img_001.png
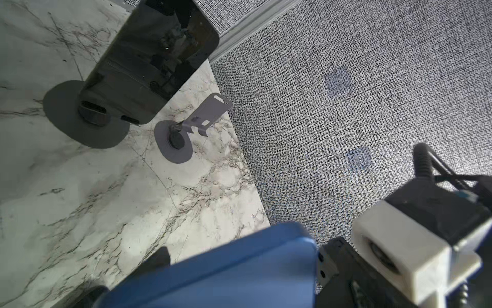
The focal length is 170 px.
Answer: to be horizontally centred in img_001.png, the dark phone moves right.
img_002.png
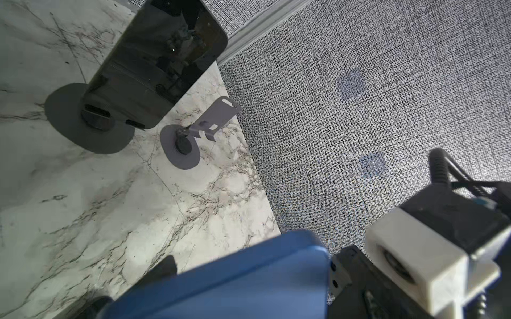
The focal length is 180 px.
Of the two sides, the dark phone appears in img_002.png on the left.
